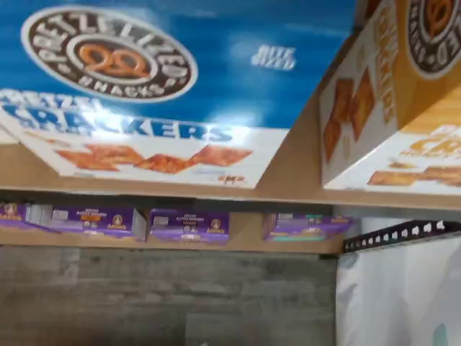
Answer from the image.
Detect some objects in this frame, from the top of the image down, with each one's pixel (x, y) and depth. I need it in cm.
blue pretzel cracker box: [202, 92]; 16.3 cm
yellow pretzel cracker box: [390, 112]; 20.6 cm
purple snack box: [11, 215]; 74.3 cm
purple snack box: [119, 223]; 75.2 cm
purple snack box: [166, 224]; 75.9 cm
purple snack box: [286, 227]; 78.1 cm

